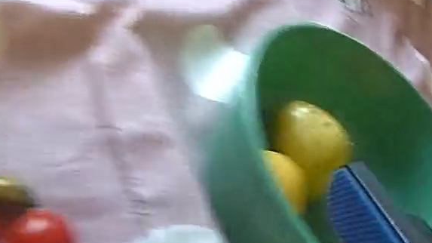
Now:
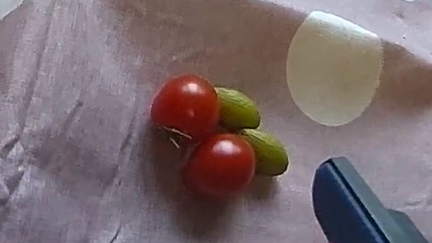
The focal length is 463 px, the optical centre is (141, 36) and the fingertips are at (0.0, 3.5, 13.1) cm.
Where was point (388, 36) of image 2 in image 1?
out of view
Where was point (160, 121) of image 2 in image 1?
out of view
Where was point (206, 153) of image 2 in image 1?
out of view
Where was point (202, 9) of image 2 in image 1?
out of view
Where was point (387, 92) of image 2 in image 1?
[16, 52]
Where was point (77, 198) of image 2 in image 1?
out of view
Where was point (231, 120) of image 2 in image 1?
out of view
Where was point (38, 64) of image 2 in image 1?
out of view
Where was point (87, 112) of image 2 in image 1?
out of view
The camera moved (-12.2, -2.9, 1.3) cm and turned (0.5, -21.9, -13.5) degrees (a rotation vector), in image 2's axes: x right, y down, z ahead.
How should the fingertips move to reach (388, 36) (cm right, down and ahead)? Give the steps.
Same point in image 1: out of view, so can't triangulate
Depth ≈ 25.9 cm
Right of the camera ≈ 15.4 cm
Down from the camera ≈ 0.0 cm
From the fingertips = (right, down, depth) - fingertips = (15.4, 0.0, 25.9) - (0.0, 3.5, 13.1) = (15.4, -3.5, 12.8) cm
Between the fingers? no
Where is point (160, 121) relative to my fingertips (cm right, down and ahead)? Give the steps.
Same point in image 1: out of view, so can't triangulate
Depth ≈ 19.8 cm
Right of the camera = (x - centre x) * depth / focal length = (160 - 141) * 19.8 / 463 = 0.8 cm
Down from the camera = (y - centre y) * depth / focal length = (121 - 36) * 19.8 / 463 = 3.6 cm
From the fingertips = (right, down, depth) - fingertips = (0.8, 3.6, 19.8) - (0.0, 3.5, 13.1) = (0.8, 0.1, 6.7) cm
Between the fingers? no
